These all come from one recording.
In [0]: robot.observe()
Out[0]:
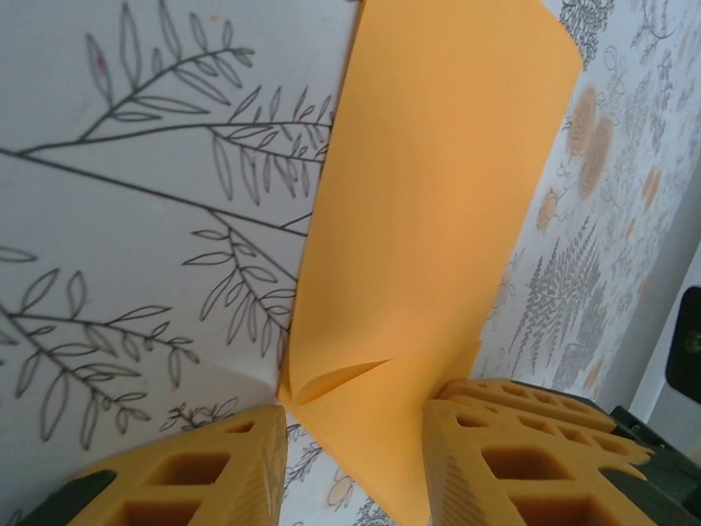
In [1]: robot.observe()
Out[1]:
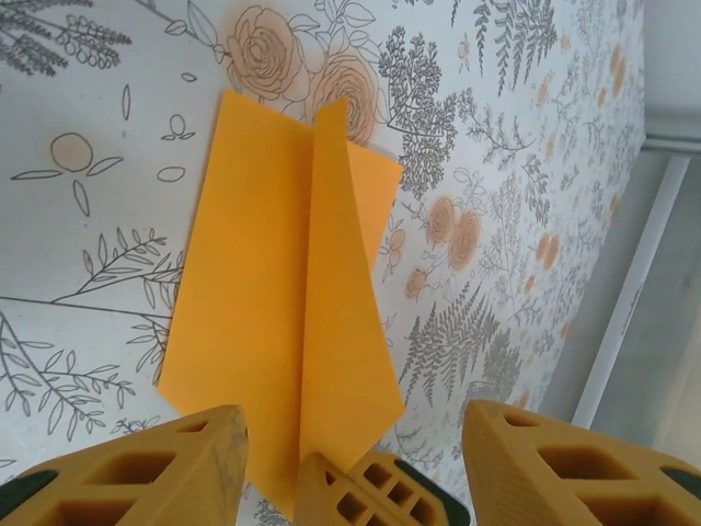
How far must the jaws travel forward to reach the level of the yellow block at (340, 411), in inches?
2.0
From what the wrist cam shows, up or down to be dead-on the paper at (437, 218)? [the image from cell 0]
up
